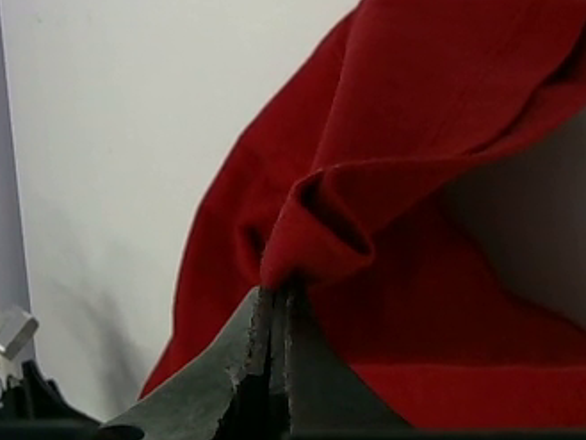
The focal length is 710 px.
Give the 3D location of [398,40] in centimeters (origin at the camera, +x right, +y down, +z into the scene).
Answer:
(4.2, -7.2, 28.0)

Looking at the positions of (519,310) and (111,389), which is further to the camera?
(111,389)

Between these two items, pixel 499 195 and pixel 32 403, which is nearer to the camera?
pixel 499 195

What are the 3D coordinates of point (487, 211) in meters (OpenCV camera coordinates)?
(0.083, -0.004, 0.302)

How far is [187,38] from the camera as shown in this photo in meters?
0.476

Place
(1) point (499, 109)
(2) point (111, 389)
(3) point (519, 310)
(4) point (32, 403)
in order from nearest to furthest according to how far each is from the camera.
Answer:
(1) point (499, 109) < (3) point (519, 310) < (4) point (32, 403) < (2) point (111, 389)

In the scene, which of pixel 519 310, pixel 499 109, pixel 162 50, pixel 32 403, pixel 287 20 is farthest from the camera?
pixel 32 403

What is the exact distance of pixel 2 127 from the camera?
0.857 meters

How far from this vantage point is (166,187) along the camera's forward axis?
1.767 ft

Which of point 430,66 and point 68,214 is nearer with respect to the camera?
point 430,66

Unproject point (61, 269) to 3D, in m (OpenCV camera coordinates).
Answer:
(-0.252, 0.054, 0.771)

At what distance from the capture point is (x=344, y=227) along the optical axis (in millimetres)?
164

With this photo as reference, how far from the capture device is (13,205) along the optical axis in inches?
35.09

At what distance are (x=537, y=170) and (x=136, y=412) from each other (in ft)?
0.761

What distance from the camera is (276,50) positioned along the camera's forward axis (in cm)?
40.0

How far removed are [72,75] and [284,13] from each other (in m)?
0.332

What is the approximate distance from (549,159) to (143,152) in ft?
1.186

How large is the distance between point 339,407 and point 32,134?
0.756 m

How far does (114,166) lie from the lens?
609 millimetres

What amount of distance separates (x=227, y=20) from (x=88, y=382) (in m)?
0.476

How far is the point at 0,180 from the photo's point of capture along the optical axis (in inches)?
34.40

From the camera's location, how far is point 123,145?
0.589 metres

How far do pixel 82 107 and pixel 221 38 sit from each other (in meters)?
0.253
